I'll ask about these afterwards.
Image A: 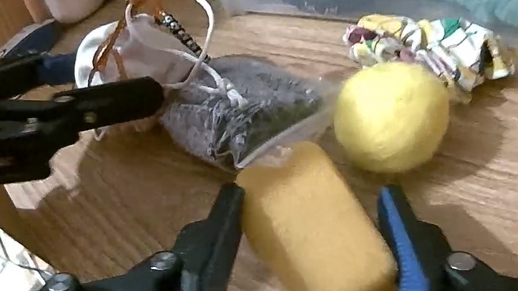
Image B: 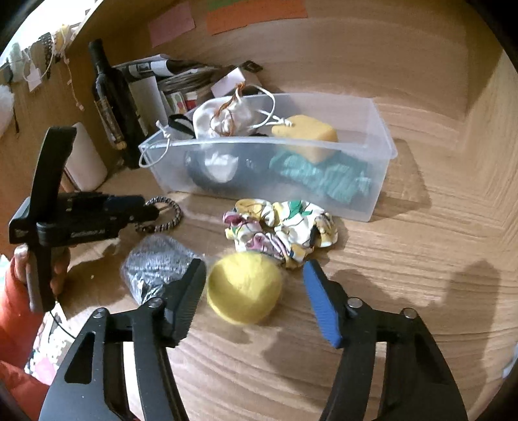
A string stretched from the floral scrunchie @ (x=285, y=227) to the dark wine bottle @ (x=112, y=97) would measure 36.1 centimeters.
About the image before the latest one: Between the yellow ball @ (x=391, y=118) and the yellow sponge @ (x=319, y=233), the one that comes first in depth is the yellow sponge.
